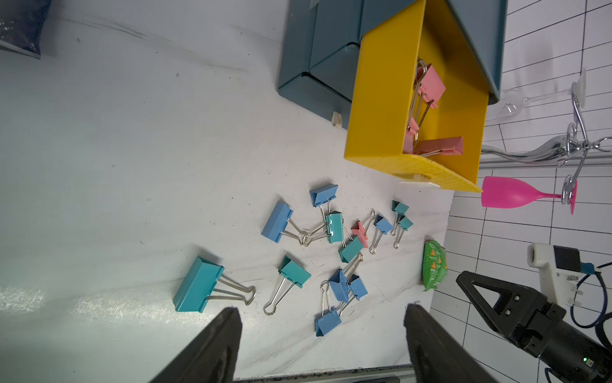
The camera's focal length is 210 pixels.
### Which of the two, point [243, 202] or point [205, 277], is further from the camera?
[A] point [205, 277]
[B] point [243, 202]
B

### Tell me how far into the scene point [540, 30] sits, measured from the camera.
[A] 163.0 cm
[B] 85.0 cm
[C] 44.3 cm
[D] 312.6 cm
C

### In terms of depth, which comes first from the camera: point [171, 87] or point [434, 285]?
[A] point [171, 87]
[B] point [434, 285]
A

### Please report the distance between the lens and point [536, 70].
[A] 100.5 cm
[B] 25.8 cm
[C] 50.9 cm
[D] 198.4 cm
C

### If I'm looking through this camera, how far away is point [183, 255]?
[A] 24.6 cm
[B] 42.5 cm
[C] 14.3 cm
A

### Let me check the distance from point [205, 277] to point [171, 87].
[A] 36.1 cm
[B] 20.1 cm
B

